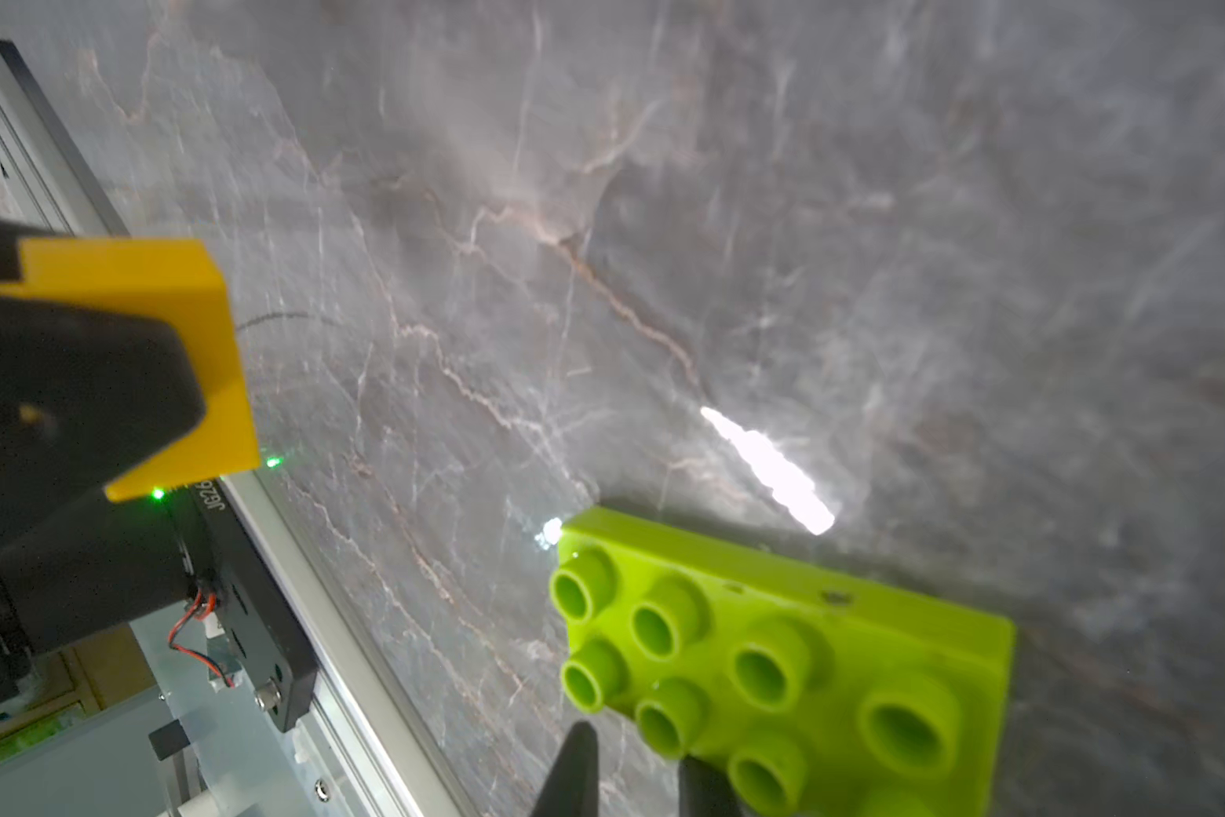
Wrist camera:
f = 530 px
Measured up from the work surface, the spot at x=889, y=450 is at 0.000 m.
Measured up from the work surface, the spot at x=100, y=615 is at 0.047 m.
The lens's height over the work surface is 0.064 m.
